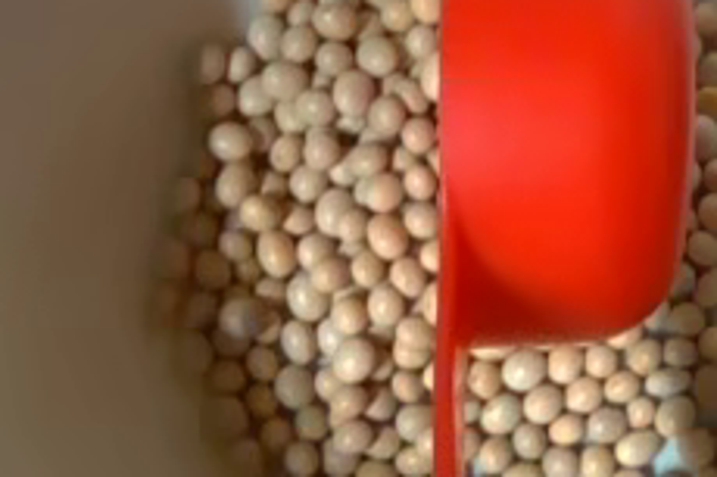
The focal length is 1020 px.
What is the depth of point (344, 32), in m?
0.17
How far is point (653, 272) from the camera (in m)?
0.12
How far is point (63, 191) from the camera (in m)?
0.15
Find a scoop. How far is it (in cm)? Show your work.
Pixel: (562, 116)
Edge pixels: (440, 237), (677, 244)
Span in the image = sqrt((677 - 440)^2 + (244 - 237)^2) = 237 px
Actual span: about 2.8 cm
Distance = focal length * actual span / span in the image = 1020 * 2.8 / 237 = 12.1 cm
